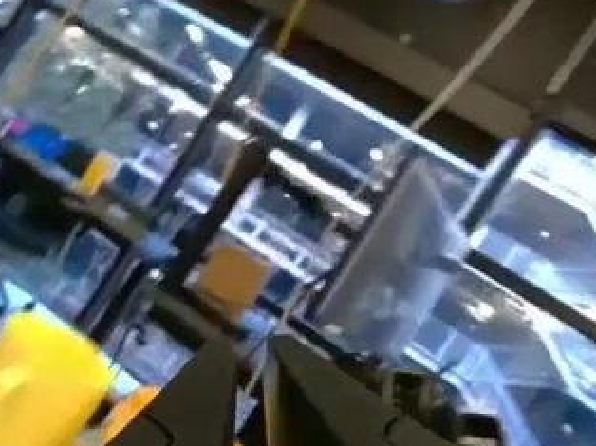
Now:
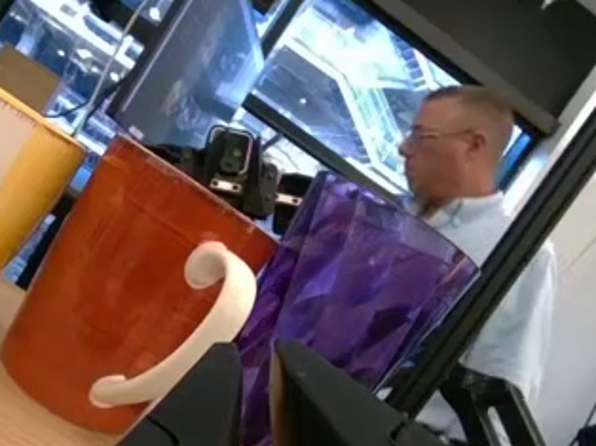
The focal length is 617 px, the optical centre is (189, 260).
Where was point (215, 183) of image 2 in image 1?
hidden
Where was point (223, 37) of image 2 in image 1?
[419, 232]
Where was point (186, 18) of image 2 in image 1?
[378, 228]
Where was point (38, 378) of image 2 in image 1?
out of view
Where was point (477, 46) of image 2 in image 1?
out of view
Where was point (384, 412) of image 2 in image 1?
on the gripper
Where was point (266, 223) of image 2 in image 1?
out of view
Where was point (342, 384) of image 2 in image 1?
on the gripper
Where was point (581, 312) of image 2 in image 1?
out of view
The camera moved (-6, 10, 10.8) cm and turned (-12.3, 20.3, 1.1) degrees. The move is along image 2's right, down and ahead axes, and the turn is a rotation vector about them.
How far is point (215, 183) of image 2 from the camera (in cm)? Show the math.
Same point in image 1: hidden, so can't triangulate
Estimated depth ≈ 59.0 cm
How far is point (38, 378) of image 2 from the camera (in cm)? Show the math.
Same point in image 1: out of view, so can't triangulate
Estimated depth ≈ 27.3 cm
